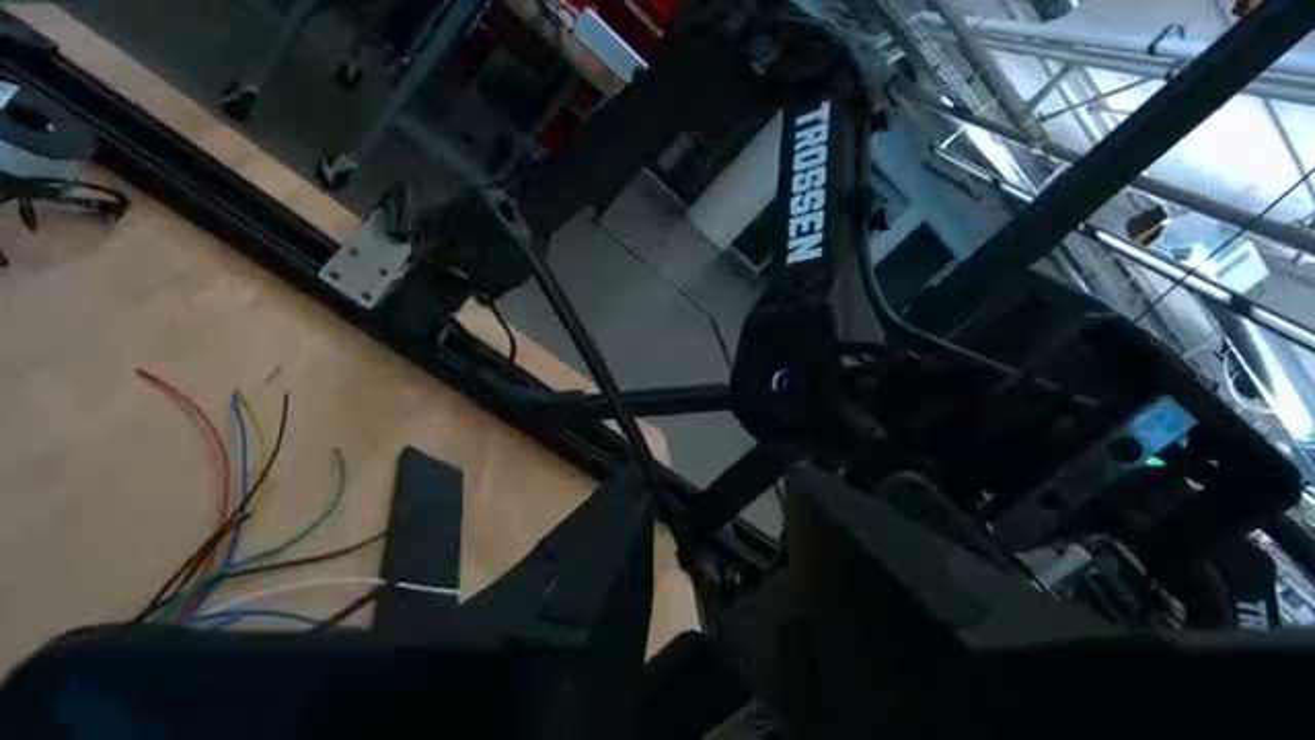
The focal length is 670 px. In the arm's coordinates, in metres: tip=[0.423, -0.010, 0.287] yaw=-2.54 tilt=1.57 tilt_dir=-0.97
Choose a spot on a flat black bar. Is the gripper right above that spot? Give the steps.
Flat black bar: pixel (422, 537)
Spot straight below the gripper: below the image
Gap right in the image: about 0.007 m
Gap up in the image: about 0.289 m
Image right, in the arm's axes = (cos(yaw), sin(yaw)) = (cos(-2.54), sin(-2.54)) = (-0.824, -0.566)
Image up, in the arm's axes = (-sin(yaw), cos(yaw)) = (0.566, -0.824)
Move = gap right * image right + gap up * image up = 0.007 * (-0.824, -0.566) + 0.289 * (0.566, -0.824) = (0.158, -0.242) m
New position = tip + move = (0.423, -0.010) + (0.158, -0.242) = (0.581, -0.252) m
Distance to move = sqrt(0.158^2 + (-0.242)^2) = 0.289 m
Lined up (within 0.02 m)? 0.289 >= 0.02, so no
